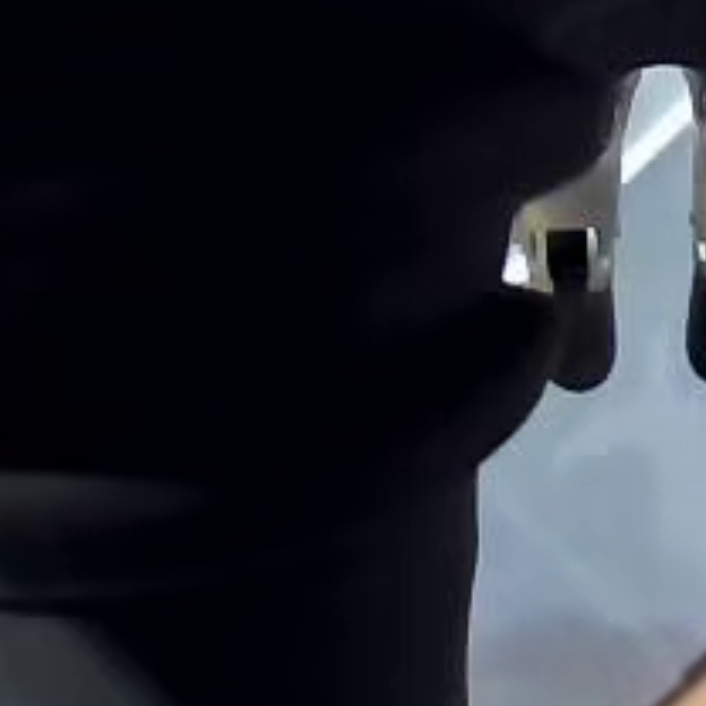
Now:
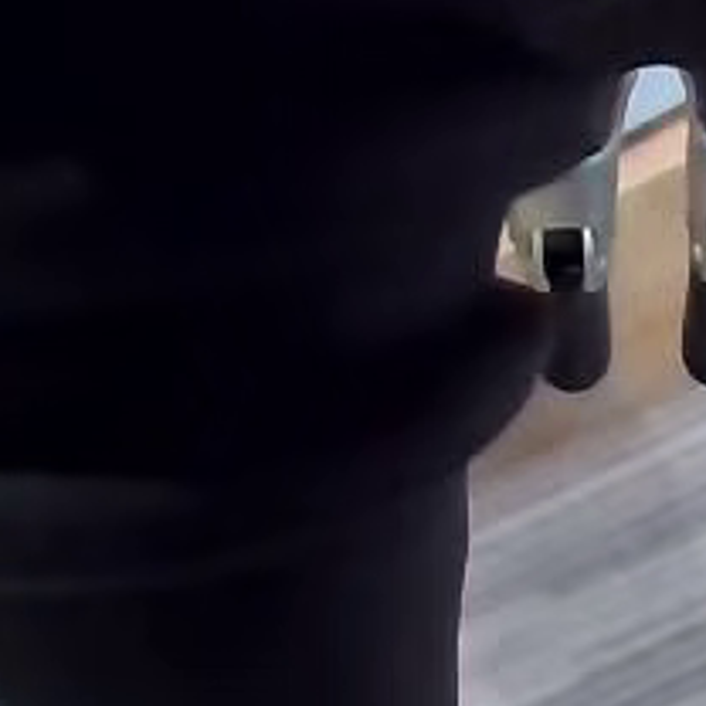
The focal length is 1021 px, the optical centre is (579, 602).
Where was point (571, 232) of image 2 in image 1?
on the gripper
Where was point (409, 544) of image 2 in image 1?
on the gripper
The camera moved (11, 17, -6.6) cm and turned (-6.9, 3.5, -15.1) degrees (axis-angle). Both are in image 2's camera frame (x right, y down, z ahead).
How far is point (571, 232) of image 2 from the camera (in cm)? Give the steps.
In image 1: it moves with the camera, so can't triangulate
Depth ≈ 15.6 cm
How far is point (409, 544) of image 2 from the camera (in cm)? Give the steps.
In image 1: it moves with the camera, so can't triangulate
Depth ≈ 5.9 cm
